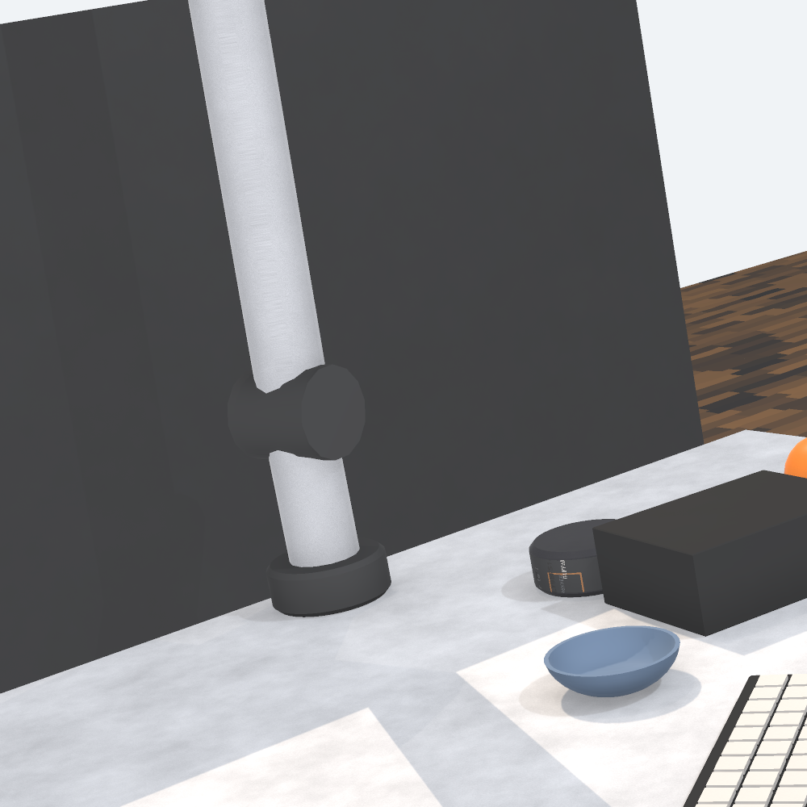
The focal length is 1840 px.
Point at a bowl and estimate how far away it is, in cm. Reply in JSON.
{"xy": [613, 659], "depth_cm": 118.1}
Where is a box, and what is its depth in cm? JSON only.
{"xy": [710, 554], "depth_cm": 120.6}
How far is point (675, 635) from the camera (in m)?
1.156
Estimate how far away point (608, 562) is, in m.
1.294
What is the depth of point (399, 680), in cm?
123.5
